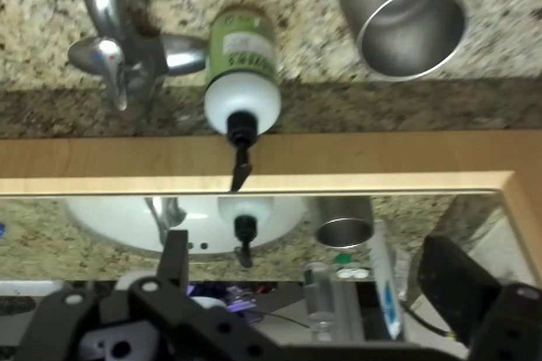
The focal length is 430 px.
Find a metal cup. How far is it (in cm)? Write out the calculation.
Position in the image: (413, 33)
Edge pixels: (350, 33), (465, 33)
Size in pixels = 465 − 350 = 115 px
Physical size ≈ 9.9 cm
Distance = focal length × physical size ÷ size in pixels = 430 × 9.9 ÷ 115 = 37.0 cm
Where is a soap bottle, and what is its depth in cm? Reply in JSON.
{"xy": [242, 74], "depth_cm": 35.9}
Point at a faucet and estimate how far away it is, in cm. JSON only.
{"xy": [112, 51], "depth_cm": 32.8}
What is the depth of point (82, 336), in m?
0.094
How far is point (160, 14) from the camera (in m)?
0.432
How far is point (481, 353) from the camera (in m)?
0.085
